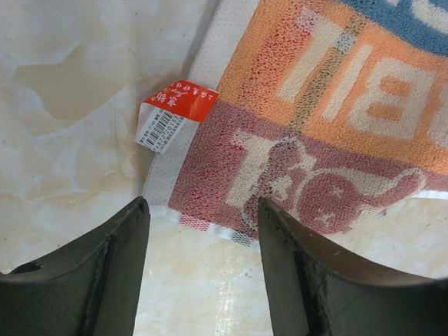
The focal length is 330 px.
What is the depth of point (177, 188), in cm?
17.3
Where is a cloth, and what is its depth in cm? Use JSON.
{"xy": [363, 69], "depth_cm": 17.2}
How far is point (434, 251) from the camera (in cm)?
24.7
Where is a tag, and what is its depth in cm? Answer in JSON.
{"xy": [184, 101], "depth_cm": 15.1}
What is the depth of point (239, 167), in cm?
17.7
